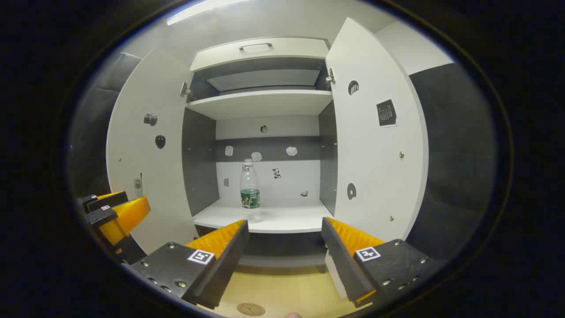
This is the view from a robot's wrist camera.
What's the distance from my viewpoint to the bottle near x=250, y=191, in inches? Just the number. 16.7
Which one is farther, camera-wise: point x=220, y=125 or point x=310, y=266? point x=220, y=125
Distance, the bottle near x=250, y=191 to point x=220, y=125, in inches? Just the number. 16.0
How far is point x=203, y=193 to point x=197, y=164, in inches? Just the number. 5.2
